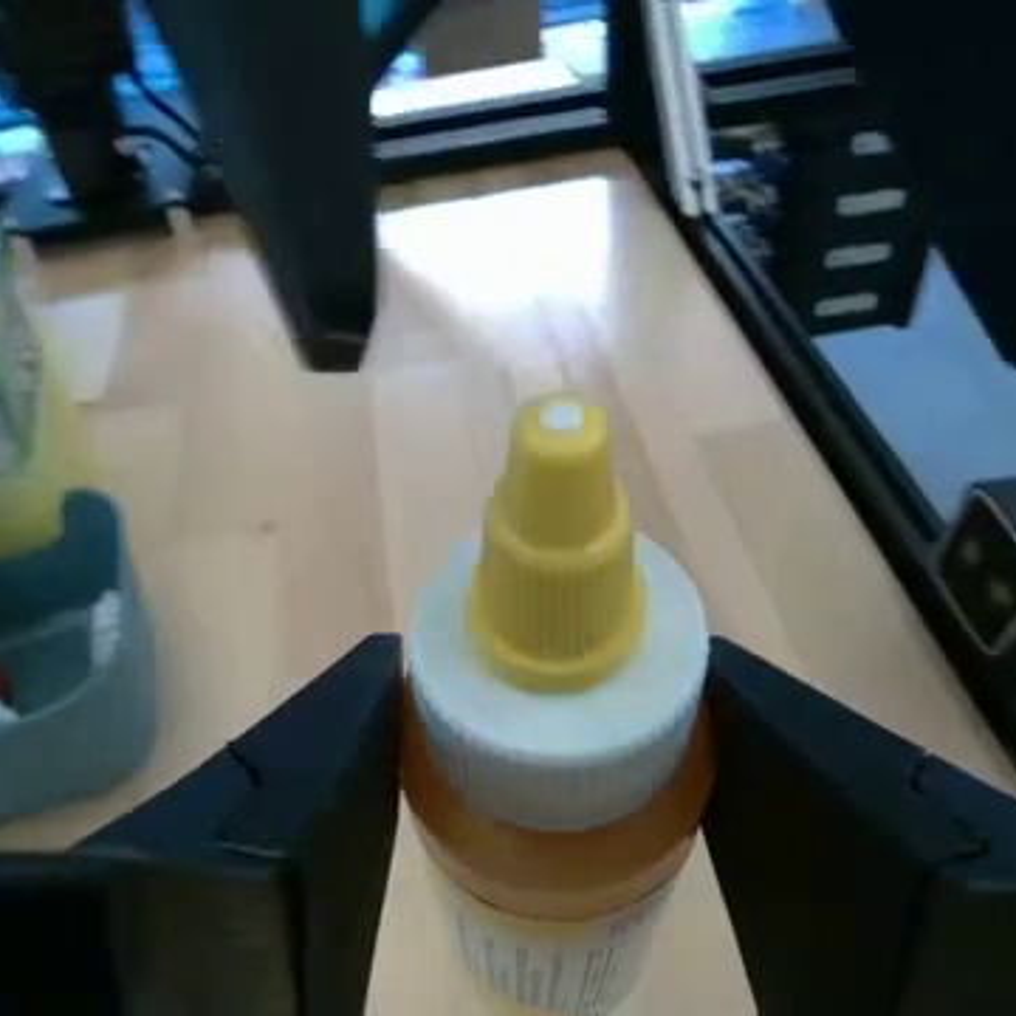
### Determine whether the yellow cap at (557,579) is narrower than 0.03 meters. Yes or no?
Yes

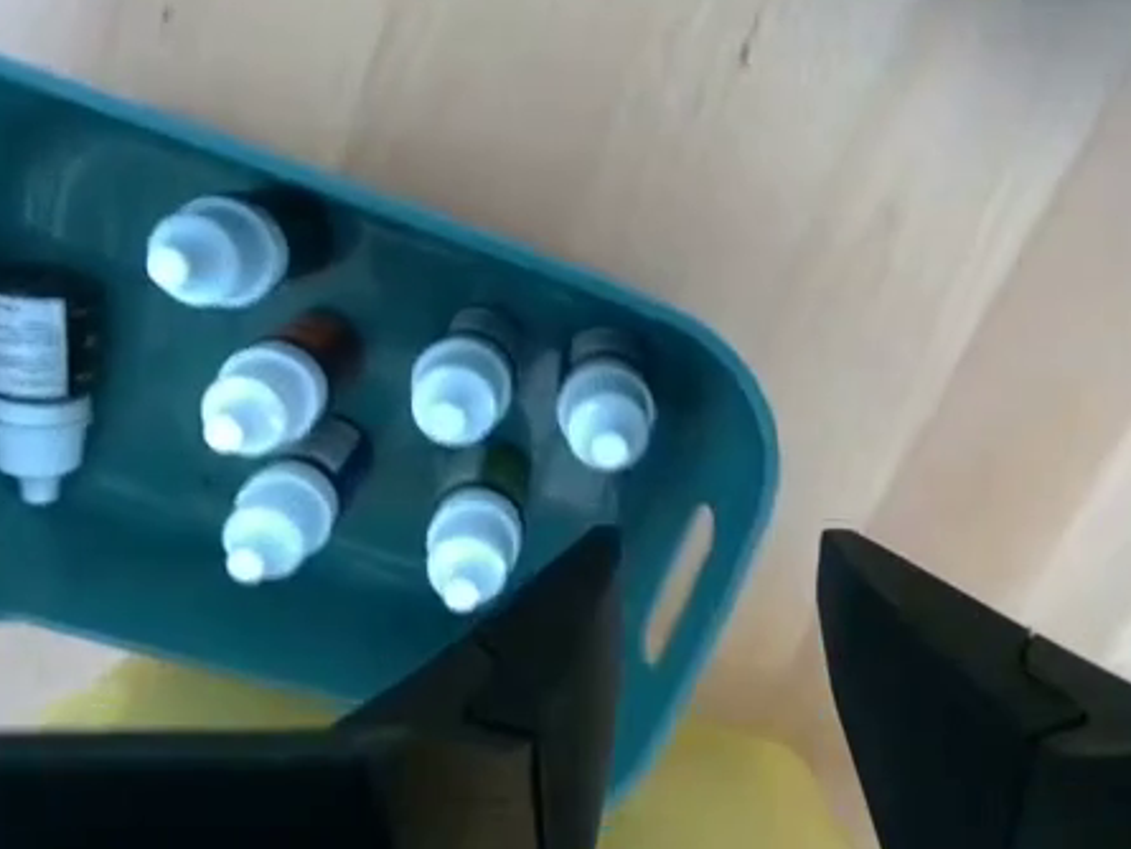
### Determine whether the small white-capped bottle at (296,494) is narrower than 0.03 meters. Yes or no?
Yes

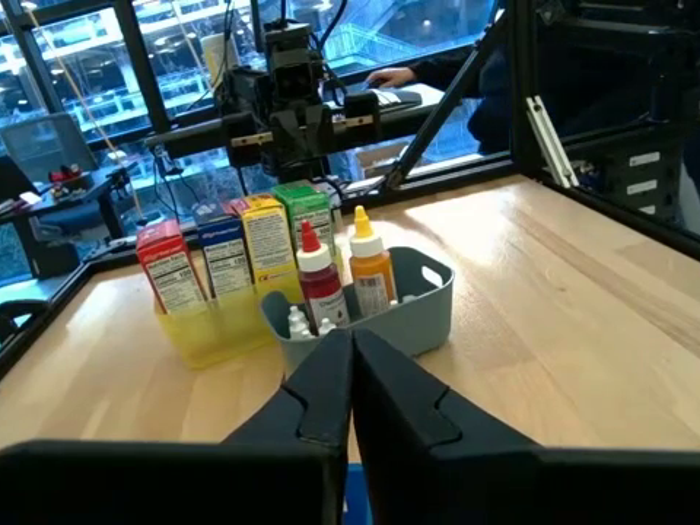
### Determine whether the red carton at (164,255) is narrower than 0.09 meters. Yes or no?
Yes

